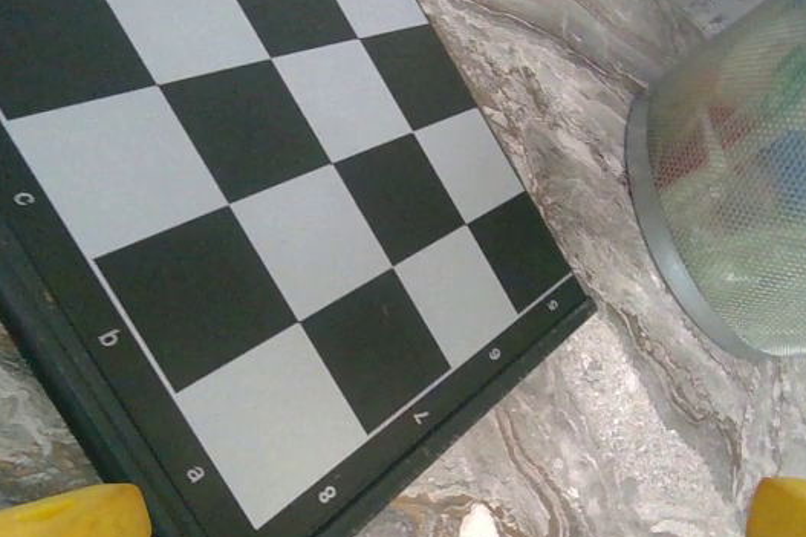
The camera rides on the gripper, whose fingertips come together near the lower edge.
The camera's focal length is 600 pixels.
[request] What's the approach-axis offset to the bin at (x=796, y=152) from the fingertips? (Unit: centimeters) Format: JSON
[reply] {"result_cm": 22.1}
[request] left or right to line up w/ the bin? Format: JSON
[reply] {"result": "right"}
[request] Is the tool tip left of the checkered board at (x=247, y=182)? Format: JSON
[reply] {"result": false}
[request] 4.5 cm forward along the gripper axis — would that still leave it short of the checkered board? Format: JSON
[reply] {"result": true}
